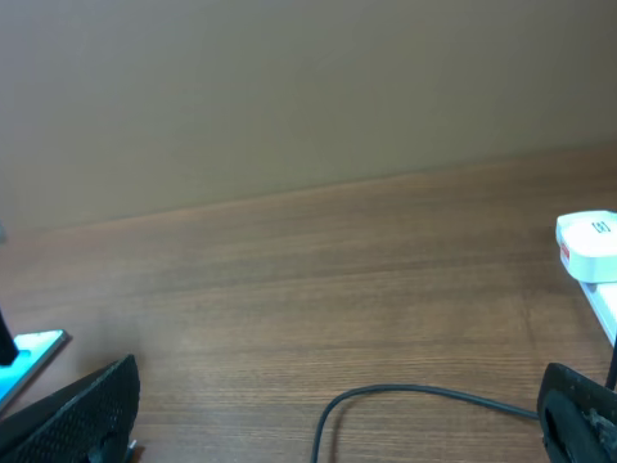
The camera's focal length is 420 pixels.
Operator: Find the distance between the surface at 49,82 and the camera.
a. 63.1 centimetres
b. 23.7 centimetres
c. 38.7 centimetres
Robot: a
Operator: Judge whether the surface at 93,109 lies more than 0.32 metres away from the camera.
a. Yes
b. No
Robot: a
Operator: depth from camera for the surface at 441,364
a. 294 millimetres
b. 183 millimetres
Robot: a
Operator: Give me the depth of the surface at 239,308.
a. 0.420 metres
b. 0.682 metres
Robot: a
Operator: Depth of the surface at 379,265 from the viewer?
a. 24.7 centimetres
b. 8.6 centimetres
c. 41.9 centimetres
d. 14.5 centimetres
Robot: c
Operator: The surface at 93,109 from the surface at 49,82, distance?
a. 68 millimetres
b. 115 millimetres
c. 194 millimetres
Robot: a
